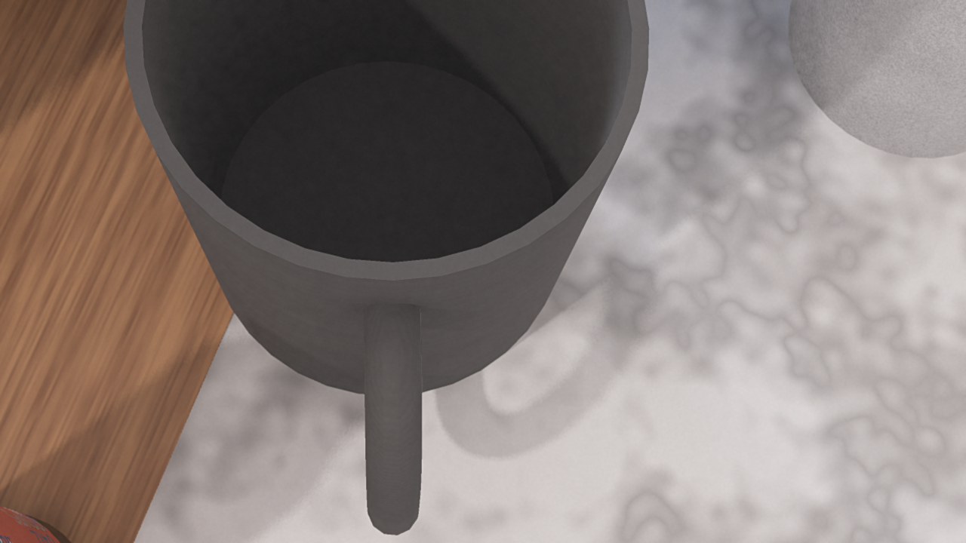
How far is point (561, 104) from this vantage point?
293mm

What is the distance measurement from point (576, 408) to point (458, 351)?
5.2cm

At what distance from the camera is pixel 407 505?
0.759 feet

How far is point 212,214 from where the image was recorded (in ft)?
0.687

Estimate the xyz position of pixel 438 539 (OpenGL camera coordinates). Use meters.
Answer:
(-0.010, -0.063, -0.306)

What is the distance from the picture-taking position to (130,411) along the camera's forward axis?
0.308 metres

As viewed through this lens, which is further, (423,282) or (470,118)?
(470,118)

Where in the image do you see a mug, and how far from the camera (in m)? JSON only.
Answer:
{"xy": [387, 179], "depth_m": 0.324}

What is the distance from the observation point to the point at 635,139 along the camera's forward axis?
0.337 meters

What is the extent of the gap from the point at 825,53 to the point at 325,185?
12.9 cm

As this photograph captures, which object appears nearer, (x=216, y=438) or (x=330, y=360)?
(x=330, y=360)

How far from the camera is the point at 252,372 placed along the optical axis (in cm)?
31.4

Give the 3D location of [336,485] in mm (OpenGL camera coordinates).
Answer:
(-35, -50, -308)

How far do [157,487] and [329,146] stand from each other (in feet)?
0.302

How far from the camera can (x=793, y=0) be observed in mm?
347

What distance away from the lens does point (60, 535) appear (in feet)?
0.969

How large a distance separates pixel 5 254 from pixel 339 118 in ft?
0.287

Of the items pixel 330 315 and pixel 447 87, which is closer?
pixel 330 315
